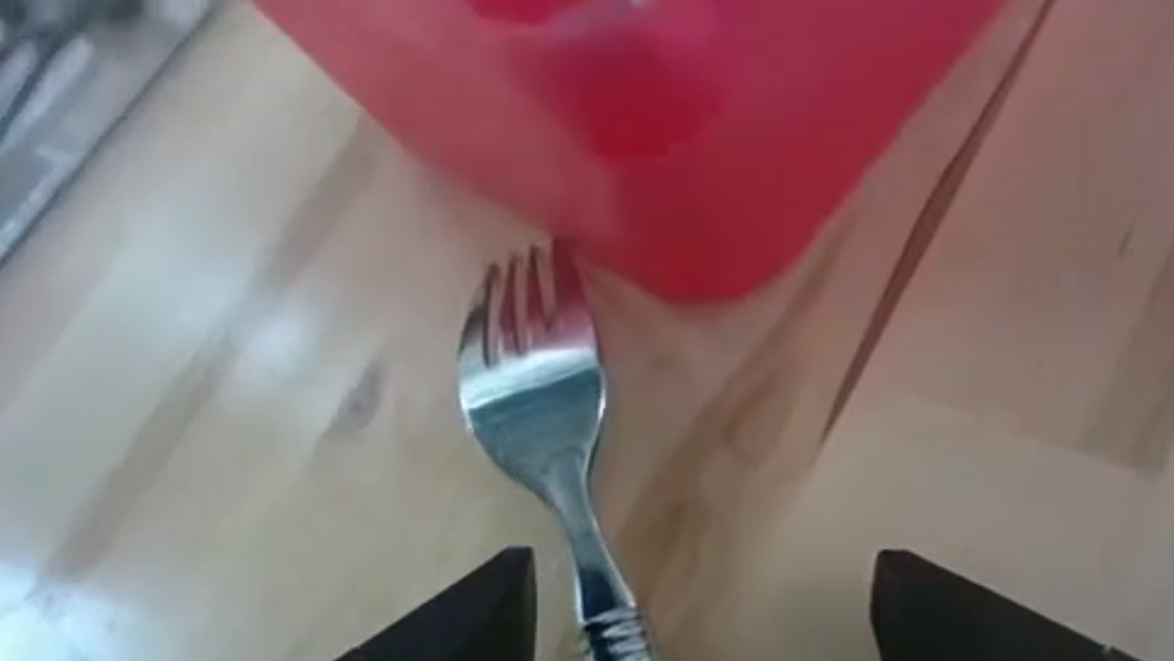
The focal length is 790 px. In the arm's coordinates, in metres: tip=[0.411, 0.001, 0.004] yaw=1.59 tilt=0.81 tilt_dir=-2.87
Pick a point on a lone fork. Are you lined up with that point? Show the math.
Lone fork: pixel (589, 584)
Where the gripper would land if it went straight down: (721, 599)
Offset right in the picture ≈ -0.020 m
Offset up in the picture ≈ 0.002 m
Picture right, in the arm's axes = (cos(yaw), sin(yaw)) = (cos(1.59), sin(1.59)) = (-0.019, 1.000)
Picture up, in the arm's axes = (-sin(yaw), cos(yaw)) = (-1.000, -0.019)
Move = offset right × picture right + offset up × picture up = -0.020 × (-0.019, 1.000) + 0.002 × (-1.000, -0.019) = (-0.002, -0.020) m
New position = tip + move = (0.411, 0.001) + (-0.002, -0.020) = (0.409, -0.019) m
Distance to move = √((-0.002)² + (-0.020)²) = 0.02010 m
Lined up (within 0.02 m)? 0.02010 ≥ 0.02, so no
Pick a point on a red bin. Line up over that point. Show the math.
Red bin: pixel (655, 122)
Where the gripper would land if it went straight down: (721, 599)
Offset right in the picture ≈ 0.003 m
Offset up in the picture ≈ 0.041 m
Picture right, in the arm's axes = (cos(yaw), sin(yaw)) = (cos(1.59), sin(1.59)) = (-0.019, 1.000)
Picture up, in the arm's axes = (-sin(yaw), cos(yaw)) = (-1.000, -0.019)
Move = offset right × picture right + offset up × picture up = 0.003 × (-0.019, 1.000) + 0.041 × (-1.000, -0.019) = (-0.041, 0.002) m
New position = tip + move = (0.411, 0.001) + (-0.041, 0.002) = (0.370, 0.003) m
Distance to move = √((-0.041)² + 0.002²) = 0.041 m
Already lined up (within 0.02 m)? 0.041 ≥ 0.02, so no
